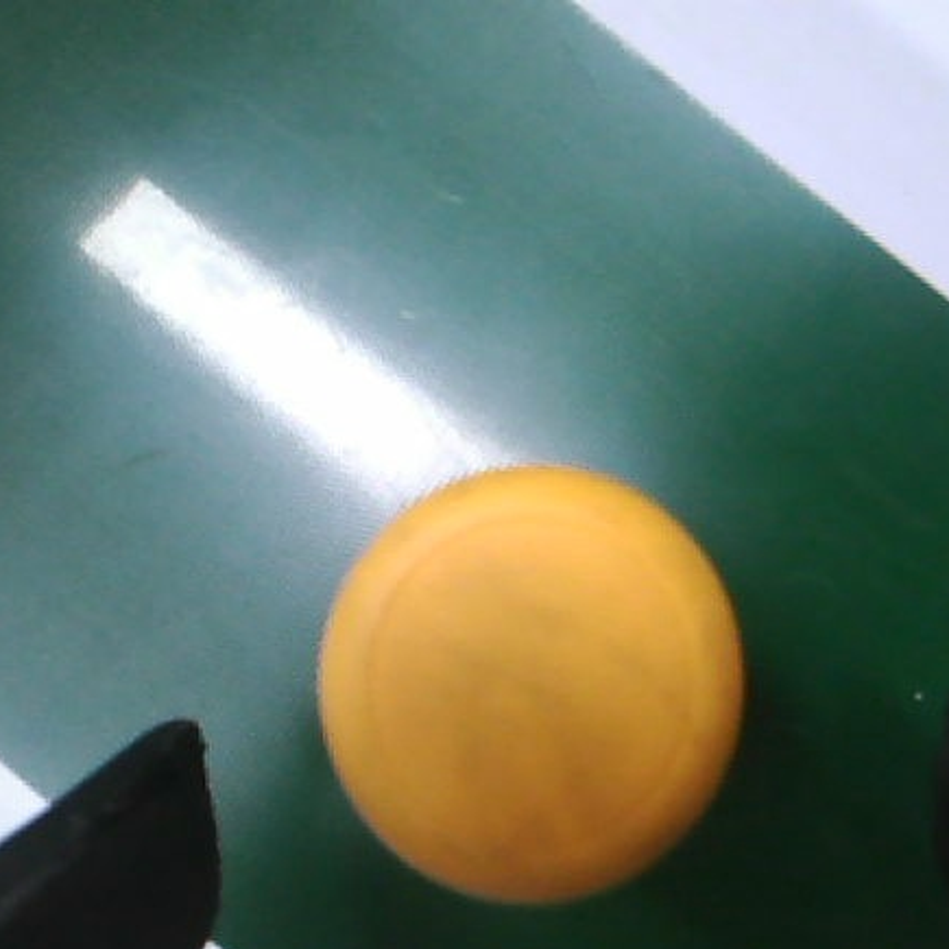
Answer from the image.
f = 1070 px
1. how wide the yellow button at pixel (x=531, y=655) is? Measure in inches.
Roughly 1.8 in.
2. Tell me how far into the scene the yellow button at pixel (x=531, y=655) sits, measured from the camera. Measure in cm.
Roughly 11.1 cm.
